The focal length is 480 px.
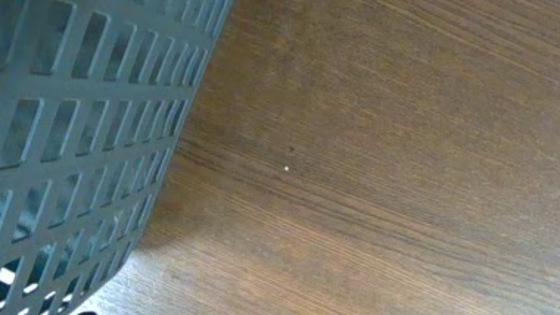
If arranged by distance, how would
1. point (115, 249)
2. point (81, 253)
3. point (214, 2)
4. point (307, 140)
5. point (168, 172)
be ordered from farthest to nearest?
point (168, 172) → point (307, 140) → point (115, 249) → point (214, 2) → point (81, 253)

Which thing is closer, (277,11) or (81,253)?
(81,253)

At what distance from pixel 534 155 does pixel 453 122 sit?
0.065 m

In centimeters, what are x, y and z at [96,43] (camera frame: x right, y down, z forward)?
(-7.3, -4.6, 20.5)

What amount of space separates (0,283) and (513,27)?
34.7cm

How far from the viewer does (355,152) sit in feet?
1.201

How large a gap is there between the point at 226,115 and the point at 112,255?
5.15 inches

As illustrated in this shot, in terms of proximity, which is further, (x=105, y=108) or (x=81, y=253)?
(x=81, y=253)

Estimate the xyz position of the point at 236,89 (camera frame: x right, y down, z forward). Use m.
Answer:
(-0.032, -0.053, 0.383)

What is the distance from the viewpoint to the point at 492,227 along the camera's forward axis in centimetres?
34.6

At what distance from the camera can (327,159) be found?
0.371 m

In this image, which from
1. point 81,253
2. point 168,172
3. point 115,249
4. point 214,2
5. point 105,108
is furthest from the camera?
point 168,172

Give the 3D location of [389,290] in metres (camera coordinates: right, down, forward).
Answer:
(0.087, 0.105, 0.367)

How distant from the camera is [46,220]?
0.228m

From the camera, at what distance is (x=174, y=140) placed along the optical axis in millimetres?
386

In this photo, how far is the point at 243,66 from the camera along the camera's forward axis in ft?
1.250

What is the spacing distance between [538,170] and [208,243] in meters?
0.265

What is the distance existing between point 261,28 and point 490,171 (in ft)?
0.676

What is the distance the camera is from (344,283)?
375 millimetres

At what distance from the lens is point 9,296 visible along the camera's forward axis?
0.750ft

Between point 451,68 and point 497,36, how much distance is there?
4.1 centimetres

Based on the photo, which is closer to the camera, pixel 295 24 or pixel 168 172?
pixel 295 24

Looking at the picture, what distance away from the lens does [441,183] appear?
1.158 feet
